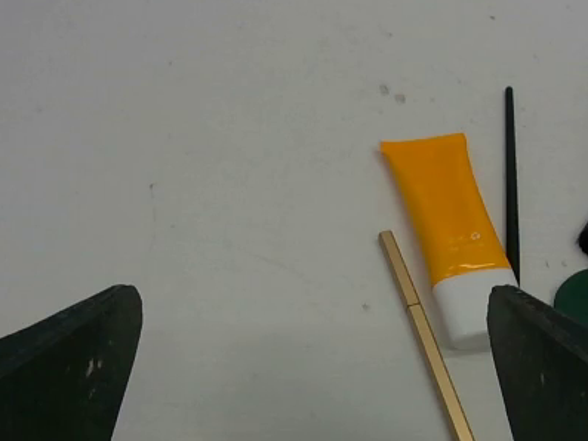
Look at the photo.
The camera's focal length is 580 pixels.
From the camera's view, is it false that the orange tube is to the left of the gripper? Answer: yes
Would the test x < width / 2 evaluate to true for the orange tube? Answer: no
